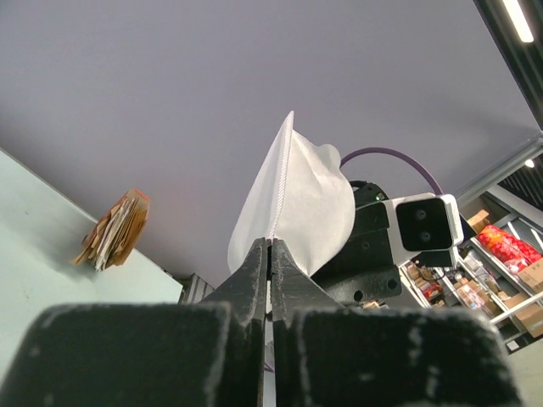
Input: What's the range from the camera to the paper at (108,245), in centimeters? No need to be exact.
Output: Roughly 65 cm
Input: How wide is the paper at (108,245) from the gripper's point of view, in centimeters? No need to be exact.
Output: Roughly 9 cm
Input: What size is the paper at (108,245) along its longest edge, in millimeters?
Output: Roughly 178 mm
